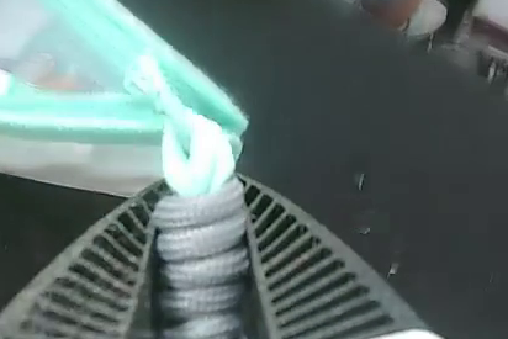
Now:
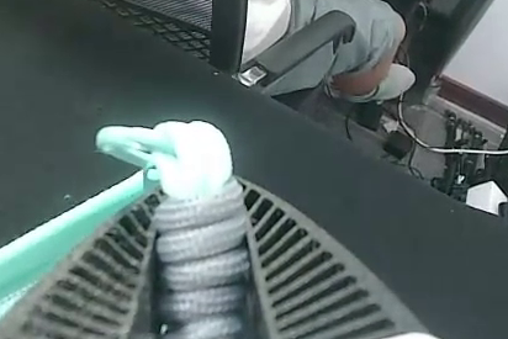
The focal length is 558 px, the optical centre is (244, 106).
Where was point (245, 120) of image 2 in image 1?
[288, 3]
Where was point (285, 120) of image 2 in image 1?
[330, 4]
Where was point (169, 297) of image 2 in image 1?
moved
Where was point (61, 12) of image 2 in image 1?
out of view
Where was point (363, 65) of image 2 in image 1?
out of view
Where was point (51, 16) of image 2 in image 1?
out of view
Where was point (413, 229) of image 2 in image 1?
[468, 113]
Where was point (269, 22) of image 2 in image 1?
out of view
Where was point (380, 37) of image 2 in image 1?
out of view
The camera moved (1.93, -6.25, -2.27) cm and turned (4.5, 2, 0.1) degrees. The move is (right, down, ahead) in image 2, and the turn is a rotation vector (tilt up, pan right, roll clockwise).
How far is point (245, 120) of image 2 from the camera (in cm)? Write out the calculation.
In image 1: (288, 3)
Lens distortion: small
Without the rotation = (288, 3) rotated by (-4.5, -2, -0.1) degrees = (268, 48)
Shift in y = 48 − 120 = -72 px
Pixels from centre = 48 − 106 = -58 px
Depth = (focal length × move down − pixels from centre × move ahead) / shift = (558 × (-6.25) − (-58) × (-2.27)) / (-72) = (-3487.5 − 131.66) / (-72) = -3619.16 / (-72) = 50.3 cm
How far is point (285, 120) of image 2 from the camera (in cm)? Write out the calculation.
In image 1: (330, 4)
Lens distortion: small
Without the rotation = (330, 4) rotated by (-4.5, -2, -0.1) degrees = (309, 49)
Shift in y = 49 − 120 = -71 px
Pixels from centre = 49 − 106 = -57 px
Depth = (focal length × move down − pixels from centre × move ahead) / shift = (558 × (-6.25) − (-57) × (-2.27)) / (-71) = (-3487.5 − 129.39) / (-71) = -3616.89 / (-71) = 50.9 cm
